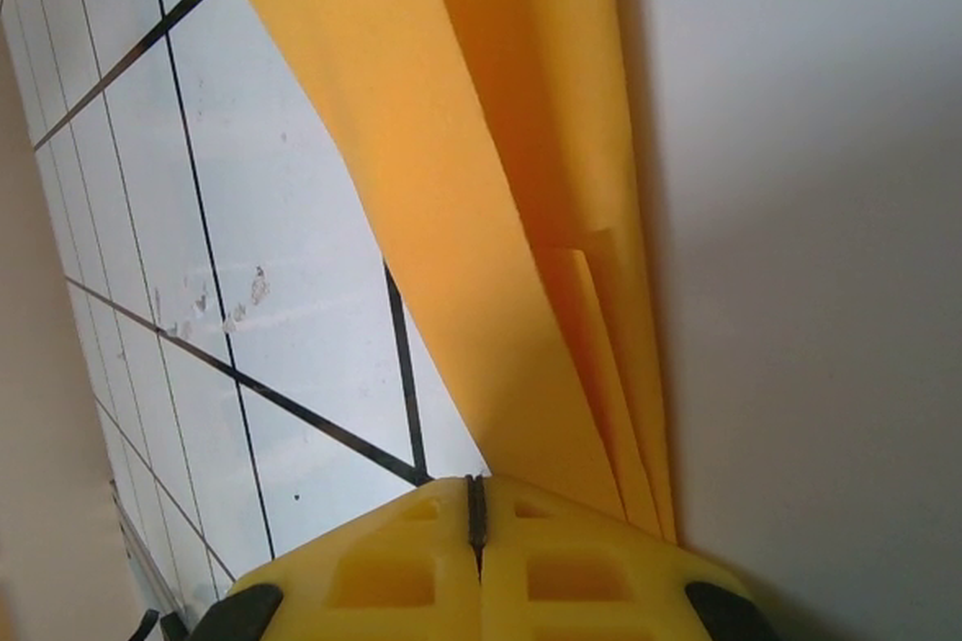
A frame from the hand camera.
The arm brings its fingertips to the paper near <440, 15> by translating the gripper 0.5 cm to the left, 6.7 cm up and 0.3 cm forward.
